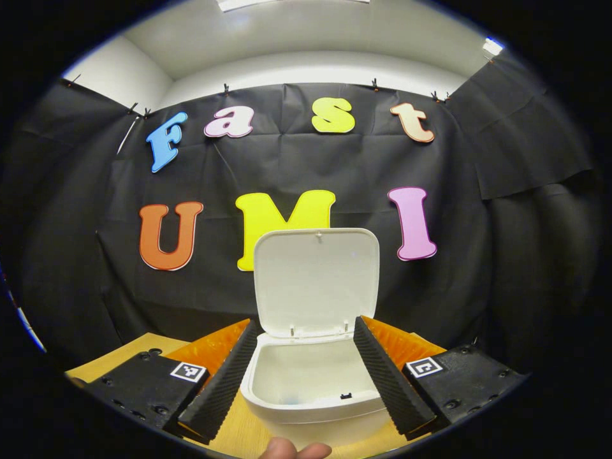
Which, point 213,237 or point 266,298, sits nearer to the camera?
point 266,298

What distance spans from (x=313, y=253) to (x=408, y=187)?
56.9 cm

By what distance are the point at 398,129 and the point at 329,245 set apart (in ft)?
2.48

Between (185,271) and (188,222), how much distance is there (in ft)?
0.63

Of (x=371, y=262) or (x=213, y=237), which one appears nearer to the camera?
(x=371, y=262)

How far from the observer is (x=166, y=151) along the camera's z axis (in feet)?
2.10

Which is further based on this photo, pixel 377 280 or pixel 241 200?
pixel 241 200

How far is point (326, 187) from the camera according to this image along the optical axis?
2.193 feet

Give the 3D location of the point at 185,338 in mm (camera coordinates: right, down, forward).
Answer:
(-444, 449, 551)

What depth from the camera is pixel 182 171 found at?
637mm

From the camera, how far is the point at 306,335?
0.27 metres

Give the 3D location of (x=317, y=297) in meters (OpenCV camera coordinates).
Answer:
(0.016, 0.106, 0.266)

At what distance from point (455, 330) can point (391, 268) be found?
458 mm

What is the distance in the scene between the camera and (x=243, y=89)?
69.4cm

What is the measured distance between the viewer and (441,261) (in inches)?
24.52

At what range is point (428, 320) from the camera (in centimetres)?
60.2

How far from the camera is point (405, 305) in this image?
0.63m

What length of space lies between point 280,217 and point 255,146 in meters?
0.32

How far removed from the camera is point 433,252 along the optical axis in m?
0.62

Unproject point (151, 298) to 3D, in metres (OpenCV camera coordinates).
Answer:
(-0.574, 0.282, 0.553)

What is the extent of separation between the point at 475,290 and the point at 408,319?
306 millimetres
